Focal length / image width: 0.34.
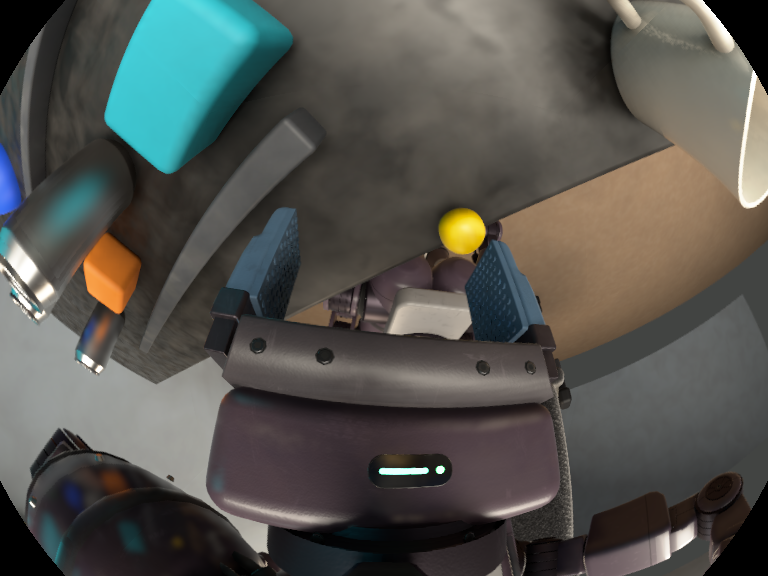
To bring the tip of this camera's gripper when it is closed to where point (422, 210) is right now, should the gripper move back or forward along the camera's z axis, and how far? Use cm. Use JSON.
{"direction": "forward", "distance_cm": 2.7}

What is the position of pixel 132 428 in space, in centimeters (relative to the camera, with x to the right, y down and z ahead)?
(-113.9, 63.6, 64.3)

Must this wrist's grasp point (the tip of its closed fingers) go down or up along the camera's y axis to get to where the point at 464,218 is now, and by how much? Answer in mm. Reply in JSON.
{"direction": "up", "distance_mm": 20}

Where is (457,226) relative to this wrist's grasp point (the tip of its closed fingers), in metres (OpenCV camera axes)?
(0.038, -0.016, 0.009)

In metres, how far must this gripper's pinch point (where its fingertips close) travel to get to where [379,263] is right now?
0.07

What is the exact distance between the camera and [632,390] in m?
2.63

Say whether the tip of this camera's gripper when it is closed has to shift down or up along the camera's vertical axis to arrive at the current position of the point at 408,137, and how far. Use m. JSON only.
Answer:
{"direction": "up", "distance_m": 0.060}

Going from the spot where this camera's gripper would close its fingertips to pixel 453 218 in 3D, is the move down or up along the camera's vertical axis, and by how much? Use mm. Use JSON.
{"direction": "up", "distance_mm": 21}

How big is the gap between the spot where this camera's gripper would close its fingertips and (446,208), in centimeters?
5.3

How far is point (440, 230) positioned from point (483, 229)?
2.6cm

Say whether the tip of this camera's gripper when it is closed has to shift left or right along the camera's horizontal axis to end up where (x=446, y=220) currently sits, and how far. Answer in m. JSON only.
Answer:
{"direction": "right", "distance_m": 0.032}

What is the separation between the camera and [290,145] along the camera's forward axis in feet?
0.32

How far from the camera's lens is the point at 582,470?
2.51m

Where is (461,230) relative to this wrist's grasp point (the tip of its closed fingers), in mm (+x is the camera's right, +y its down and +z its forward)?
(40, -13, 9)

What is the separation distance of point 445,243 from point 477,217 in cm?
2.5

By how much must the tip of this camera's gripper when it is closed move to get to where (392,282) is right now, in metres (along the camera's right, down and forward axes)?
(0.014, 0.007, 0.421)

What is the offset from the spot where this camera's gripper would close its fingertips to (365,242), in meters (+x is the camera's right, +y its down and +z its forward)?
(-0.017, -0.013, 0.049)

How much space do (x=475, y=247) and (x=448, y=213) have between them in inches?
1.02

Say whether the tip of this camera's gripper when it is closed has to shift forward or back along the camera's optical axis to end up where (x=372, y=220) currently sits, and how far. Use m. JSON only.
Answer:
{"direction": "forward", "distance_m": 0.034}

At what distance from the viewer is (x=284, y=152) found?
100mm
